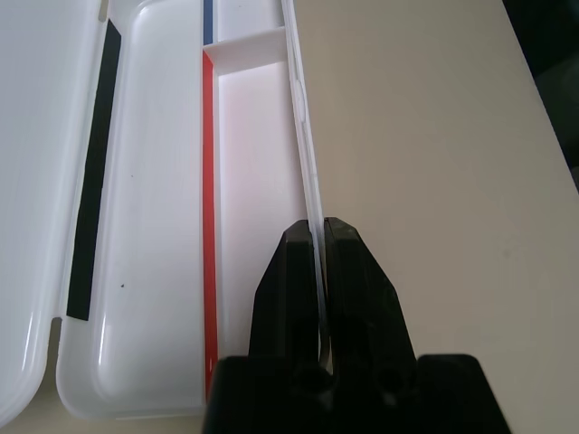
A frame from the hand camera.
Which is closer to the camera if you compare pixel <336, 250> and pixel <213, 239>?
Pixel <336, 250>.

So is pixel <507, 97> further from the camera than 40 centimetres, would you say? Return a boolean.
False

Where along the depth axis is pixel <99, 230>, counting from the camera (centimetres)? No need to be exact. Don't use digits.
Sixteen centimetres.

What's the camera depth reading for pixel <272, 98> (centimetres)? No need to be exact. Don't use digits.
Eighteen centimetres.

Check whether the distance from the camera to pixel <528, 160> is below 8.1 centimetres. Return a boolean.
False

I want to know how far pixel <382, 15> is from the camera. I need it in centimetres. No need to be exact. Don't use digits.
Nineteen centimetres.

